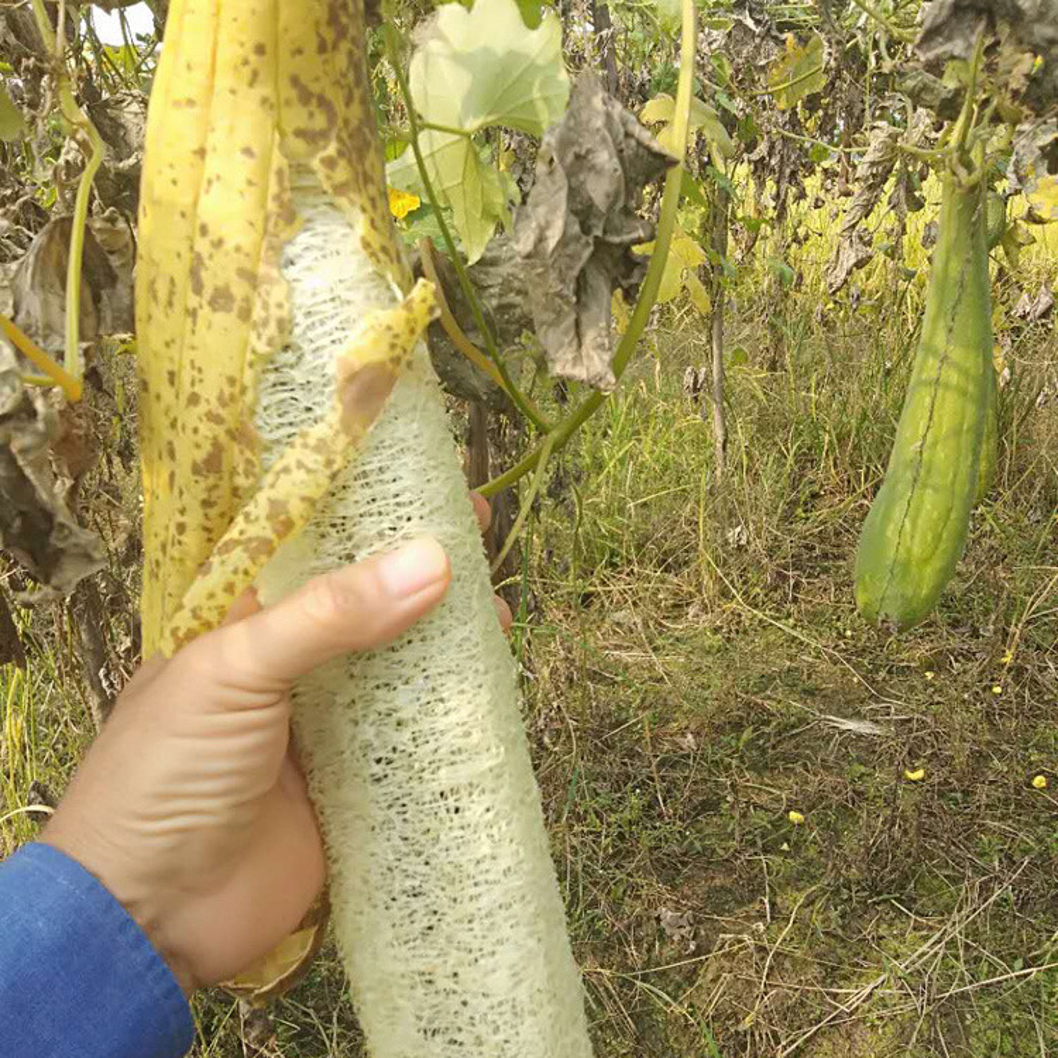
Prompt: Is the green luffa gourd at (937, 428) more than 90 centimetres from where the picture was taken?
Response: Yes

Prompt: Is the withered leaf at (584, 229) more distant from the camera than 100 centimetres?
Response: No

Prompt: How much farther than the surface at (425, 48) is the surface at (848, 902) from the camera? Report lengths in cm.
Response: Relative to the surface at (425, 48), the surface at (848, 902) is further back by 64.2 centimetres.

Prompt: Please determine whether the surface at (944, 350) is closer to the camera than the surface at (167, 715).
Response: No

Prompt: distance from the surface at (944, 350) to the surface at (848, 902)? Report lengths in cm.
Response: The distance of the surface at (944, 350) from the surface at (848, 902) is about 54.0 centimetres.

